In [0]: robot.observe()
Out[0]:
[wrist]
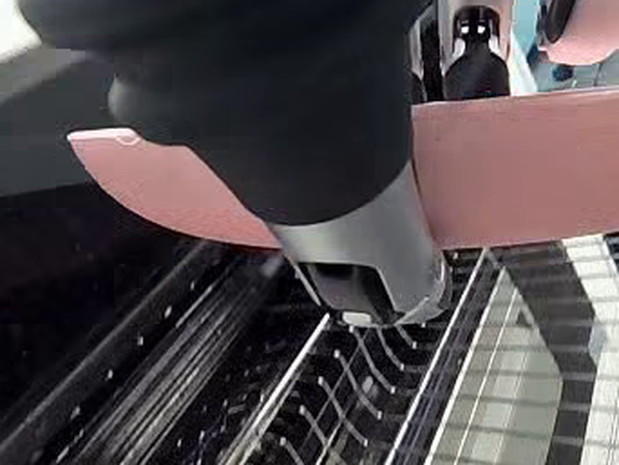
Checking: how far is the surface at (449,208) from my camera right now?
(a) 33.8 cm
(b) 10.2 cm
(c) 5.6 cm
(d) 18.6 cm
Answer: b
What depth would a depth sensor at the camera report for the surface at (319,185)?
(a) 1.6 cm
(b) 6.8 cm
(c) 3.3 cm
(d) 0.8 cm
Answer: b
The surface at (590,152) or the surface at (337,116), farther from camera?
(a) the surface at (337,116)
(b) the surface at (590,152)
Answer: b
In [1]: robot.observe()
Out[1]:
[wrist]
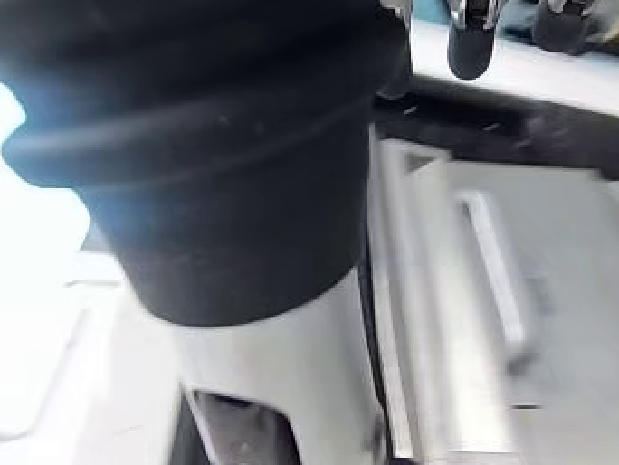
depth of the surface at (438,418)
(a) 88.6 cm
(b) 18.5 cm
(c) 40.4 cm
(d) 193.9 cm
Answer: c
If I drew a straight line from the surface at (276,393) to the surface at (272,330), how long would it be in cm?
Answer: 0.9 cm
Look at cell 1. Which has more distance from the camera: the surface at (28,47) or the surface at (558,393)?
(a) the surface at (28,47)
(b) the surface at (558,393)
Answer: b
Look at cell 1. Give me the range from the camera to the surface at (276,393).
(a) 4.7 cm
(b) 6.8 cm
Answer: b
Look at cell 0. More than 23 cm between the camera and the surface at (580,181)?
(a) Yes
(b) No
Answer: b
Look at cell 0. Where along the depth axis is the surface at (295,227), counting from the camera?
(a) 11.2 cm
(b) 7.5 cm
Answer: b
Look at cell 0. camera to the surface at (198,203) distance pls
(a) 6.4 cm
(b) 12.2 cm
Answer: b
